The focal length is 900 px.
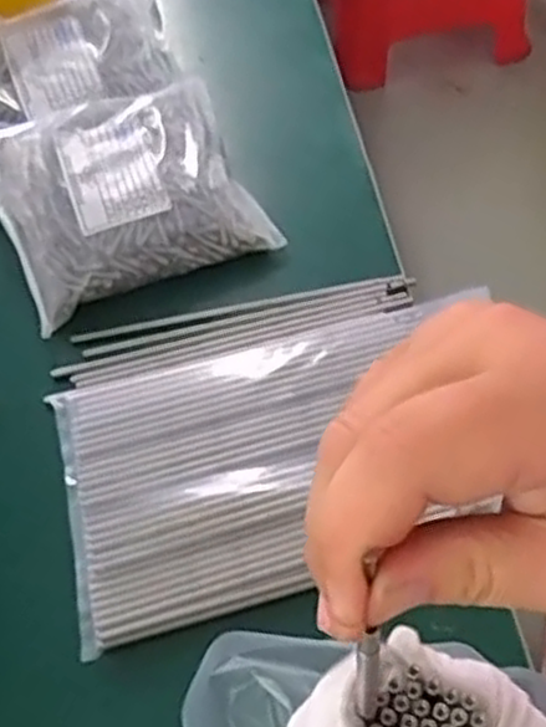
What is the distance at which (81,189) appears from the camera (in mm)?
687

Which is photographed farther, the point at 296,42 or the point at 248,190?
the point at 296,42

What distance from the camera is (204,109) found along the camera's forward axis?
75.6cm

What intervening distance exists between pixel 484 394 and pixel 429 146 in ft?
5.556

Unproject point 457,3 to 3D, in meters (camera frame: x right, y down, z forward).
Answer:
(0.334, -0.653, 1.626)

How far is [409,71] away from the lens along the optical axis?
1739 mm

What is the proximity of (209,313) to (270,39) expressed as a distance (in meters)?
0.301

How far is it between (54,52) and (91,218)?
0.575ft

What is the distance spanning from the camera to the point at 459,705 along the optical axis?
279mm

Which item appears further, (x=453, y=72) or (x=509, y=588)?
(x=453, y=72)

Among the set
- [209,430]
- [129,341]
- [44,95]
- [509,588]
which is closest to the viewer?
[509,588]

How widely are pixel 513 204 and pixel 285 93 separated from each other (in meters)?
1.135

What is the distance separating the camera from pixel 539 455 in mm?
178

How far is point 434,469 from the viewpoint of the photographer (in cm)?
17.6

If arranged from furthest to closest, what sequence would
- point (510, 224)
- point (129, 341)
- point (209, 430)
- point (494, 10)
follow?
point (510, 224) → point (494, 10) → point (129, 341) → point (209, 430)

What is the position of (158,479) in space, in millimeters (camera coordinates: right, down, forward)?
(-74, 75, 590)

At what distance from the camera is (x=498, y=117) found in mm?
1781

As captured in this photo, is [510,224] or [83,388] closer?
[83,388]

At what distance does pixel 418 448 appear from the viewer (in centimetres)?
17.5

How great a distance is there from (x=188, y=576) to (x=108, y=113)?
0.384m

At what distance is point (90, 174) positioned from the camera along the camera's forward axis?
69.0 centimetres

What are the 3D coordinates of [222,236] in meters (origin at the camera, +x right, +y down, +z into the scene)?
(-0.038, -0.096, 0.684)

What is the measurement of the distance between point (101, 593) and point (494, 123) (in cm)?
147.9
